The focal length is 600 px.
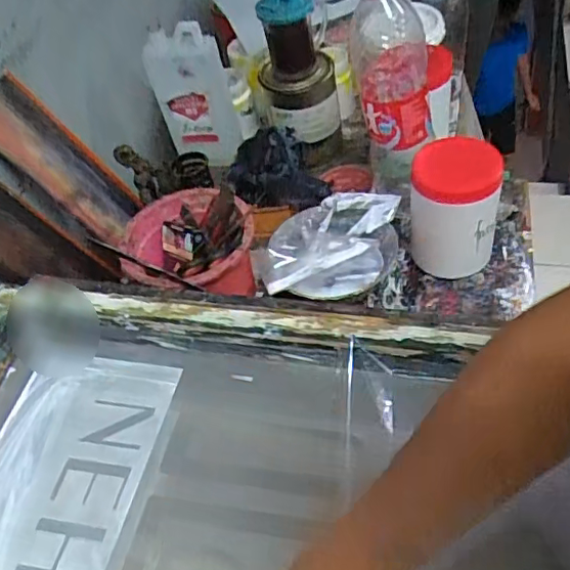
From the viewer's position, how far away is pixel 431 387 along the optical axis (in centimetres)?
45.3

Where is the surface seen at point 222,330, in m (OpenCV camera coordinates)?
(-0.052, 0.038, 0.506)

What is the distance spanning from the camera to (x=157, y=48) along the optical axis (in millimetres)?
841

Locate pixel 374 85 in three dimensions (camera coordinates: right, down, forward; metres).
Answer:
(0.106, -0.238, 0.717)

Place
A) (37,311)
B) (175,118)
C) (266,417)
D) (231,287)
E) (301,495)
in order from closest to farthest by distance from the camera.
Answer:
(301,495) < (266,417) < (37,311) < (231,287) < (175,118)

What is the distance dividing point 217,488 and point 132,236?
367mm

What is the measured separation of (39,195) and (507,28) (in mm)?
2258

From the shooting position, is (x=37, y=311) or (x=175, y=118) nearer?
(x=37, y=311)

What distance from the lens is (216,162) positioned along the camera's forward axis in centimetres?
97.1

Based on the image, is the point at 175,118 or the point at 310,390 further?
the point at 175,118

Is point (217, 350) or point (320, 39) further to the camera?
point (320, 39)

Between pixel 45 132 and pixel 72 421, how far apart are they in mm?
399

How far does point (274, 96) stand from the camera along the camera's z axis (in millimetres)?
862

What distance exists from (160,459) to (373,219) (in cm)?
40.2

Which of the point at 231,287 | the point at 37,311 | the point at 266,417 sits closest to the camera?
the point at 266,417

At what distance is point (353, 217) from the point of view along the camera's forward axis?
0.755 m

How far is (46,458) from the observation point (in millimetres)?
491

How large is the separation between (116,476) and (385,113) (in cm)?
46.7

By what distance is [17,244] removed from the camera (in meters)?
0.677

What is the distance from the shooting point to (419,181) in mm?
646

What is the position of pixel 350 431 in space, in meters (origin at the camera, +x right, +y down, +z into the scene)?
(0.050, 0.112, 0.456)

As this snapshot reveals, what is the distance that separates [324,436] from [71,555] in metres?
0.202

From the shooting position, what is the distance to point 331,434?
1.518 ft
